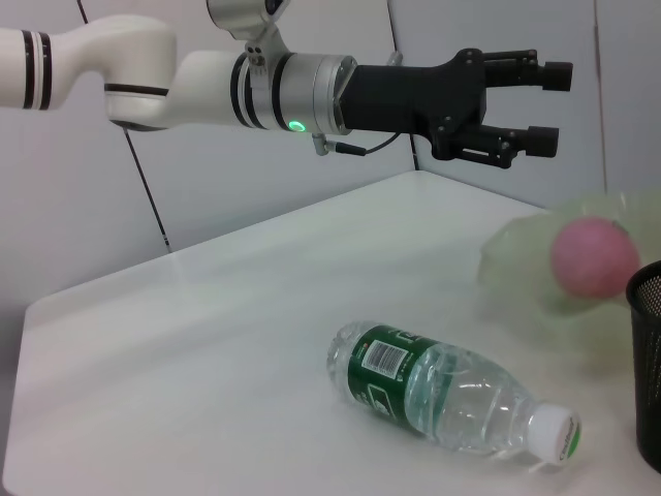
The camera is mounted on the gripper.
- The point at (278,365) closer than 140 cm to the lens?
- yes
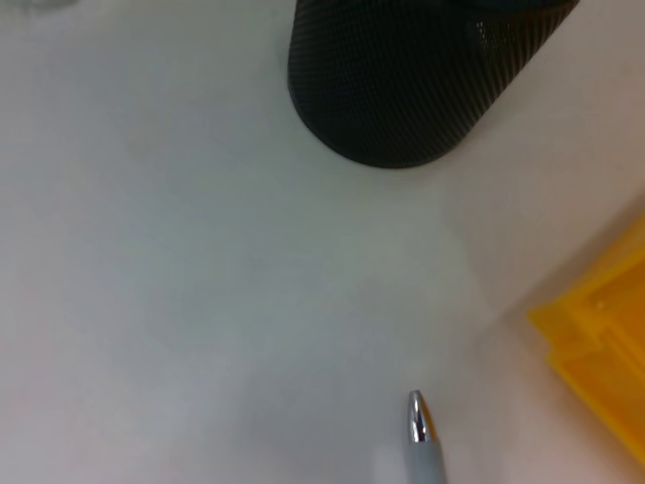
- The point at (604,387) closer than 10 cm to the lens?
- no
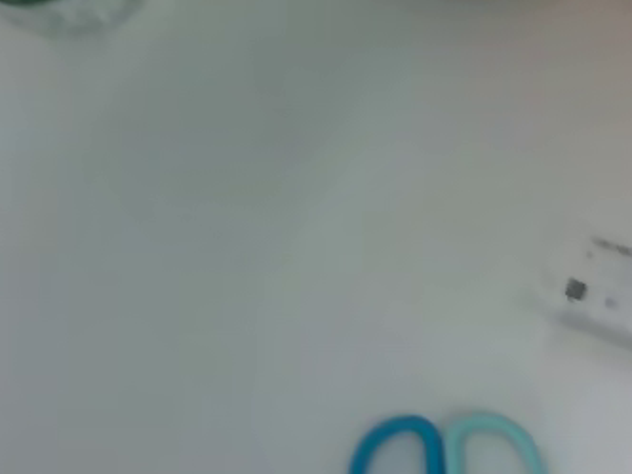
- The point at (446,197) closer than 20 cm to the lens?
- no
